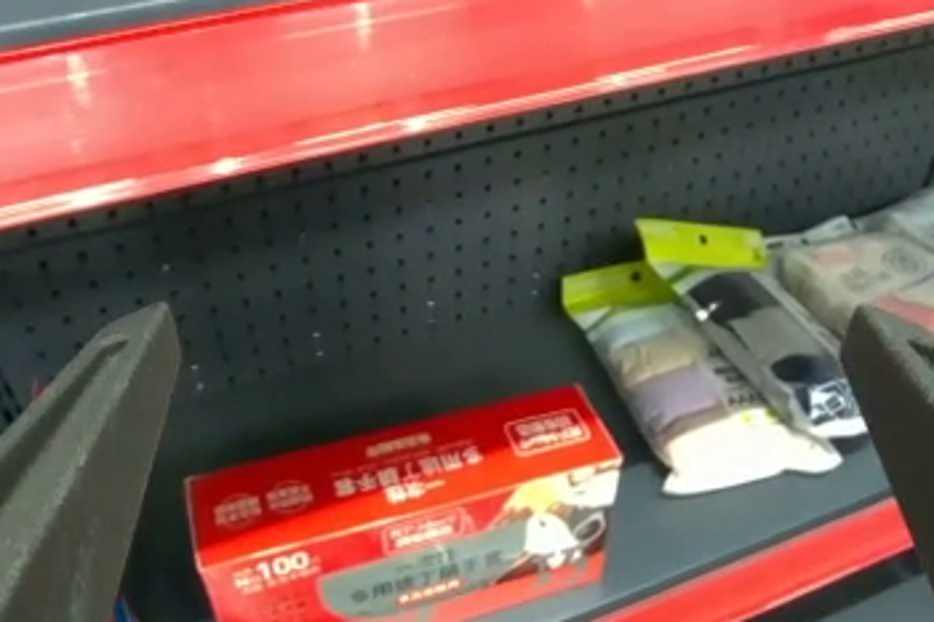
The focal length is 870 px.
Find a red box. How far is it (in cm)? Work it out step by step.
Location: (382, 532)
Opposite edges: (205, 583), (614, 481)
Apparent span = sqrt((614 - 205)^2 + (583 - 481)^2) = 422 px
Actual span: about 23.5 cm
Distance = focal length * actual span / apparent span = 870 * 23.5 / 422 = 48.4 cm
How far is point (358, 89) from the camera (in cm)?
23.8
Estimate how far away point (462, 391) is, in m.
0.722
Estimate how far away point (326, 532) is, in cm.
46.2
